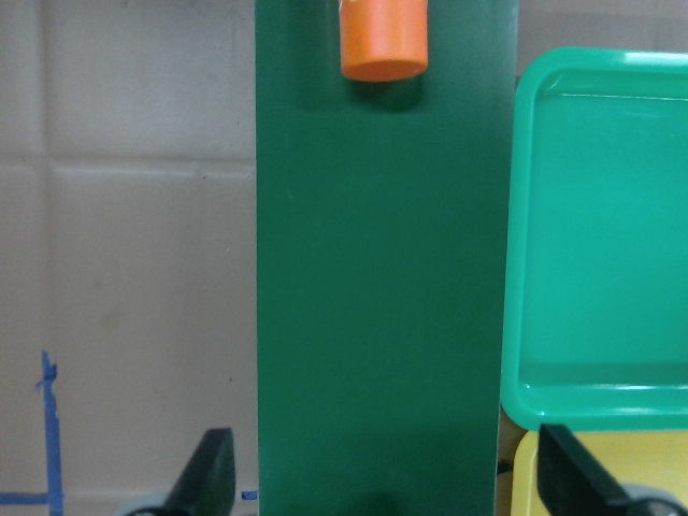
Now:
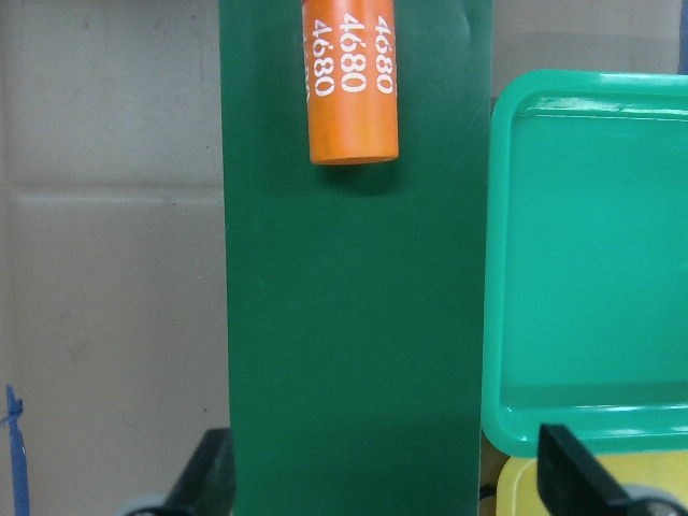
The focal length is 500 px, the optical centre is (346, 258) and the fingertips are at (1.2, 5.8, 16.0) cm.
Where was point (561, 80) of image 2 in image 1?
[586, 58]
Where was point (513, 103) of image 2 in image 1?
[537, 79]
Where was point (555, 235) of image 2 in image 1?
[574, 214]
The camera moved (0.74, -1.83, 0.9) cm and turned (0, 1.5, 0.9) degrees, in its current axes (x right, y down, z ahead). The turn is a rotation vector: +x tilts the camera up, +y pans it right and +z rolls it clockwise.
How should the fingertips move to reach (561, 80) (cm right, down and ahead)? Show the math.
Match in image 1: (586, 58)
Lens distortion: small
Corrected for the turn = (586, 58) rotated by (0, -1.5, -0.9) degrees = (567, 57)
Disparity in y = 57 - 80 = -23 px
Pixels from centre = 57 - 258 = -201 px
Depth = (focal length · move down - pixels from centre · move ahead) / disparity = (500 · (-1.83) - (-201) · 0.9) / (-23) = (-915 - (-180.9)) / (-23) = -734.1 / (-23) = 31.9 cm
Right of the camera = (x - centre x) · depth / focal length = (561 - 346) · 31.9 / 500 = 13.7 cm
Down from the camera = (y - centre y) · depth / focal length = (80 - 258) · 31.9 / 500 = -11.4 cm
From the fingertips = (right, down, depth) - fingertips = (13.7, -11.4, 31.9) - (1.2, 5.8, 16.0) = (12.5, -17.2, 15.9) cm
Between the fingers? no
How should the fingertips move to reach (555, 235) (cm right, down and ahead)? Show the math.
Match in image 1: (574, 214)
Lens distortion: small
Corrected for the turn = (574, 214) rotated by (0, -1.5, -0.9) degrees = (558, 211)
Disparity in y = 211 - 235 = -24 px
Pixels from centre = 211 - 258 = -47 px
Depth = (focal length · move down - pixels from centre · move ahead) / disparity = (500 · (-1.83) - (-47) · 0.9) / (-24) = (-915 - (-42.3)) / (-24) = -872.7 / (-24) = 36.4 cm
Right of the camera = (x - centre x) · depth / focal length = (555 - 346) · 36.4 / 500 = 15.2 cm
Down from the camera = (y - centre y) · depth / focal length = (235 - 258) · 36.4 / 500 = -1.7 cm
From the fingertips = (right, down, depth) - fingertips = (15.2, -1.7, 36.4) - (1.2, 5.8, 16.0) = (14.0, -7.5, 20.4) cm
Between the fingers? no
